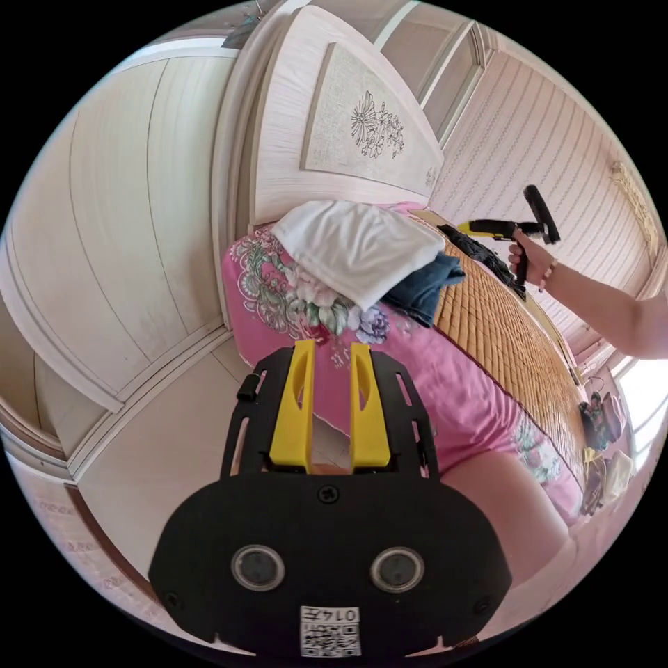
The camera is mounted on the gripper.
Quick one: depth of the dark blue garment at <426, 287>? No need to be exact.
Close to 31 cm.

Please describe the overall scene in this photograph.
The photograph is a fisheye view of a bedroom, with a black gripper with yellow jaws in the foreground. A bed with a pink floral cover and a brown slatted mat holds white and dark fabric items. On the right, a person's arm extends into view, holding another black and yellow gripping device.

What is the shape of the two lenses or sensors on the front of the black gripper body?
They are round.

Give me the direct distance from the pink floral sheet at <463, 396> to the spot at <488, 273>. No need to be exact.
Somewhere around 99 cm.

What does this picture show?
The picture shows a gripper facing a bed on which pieces of clothing or fabric are lying, while a person's hand holds a second device nearby.

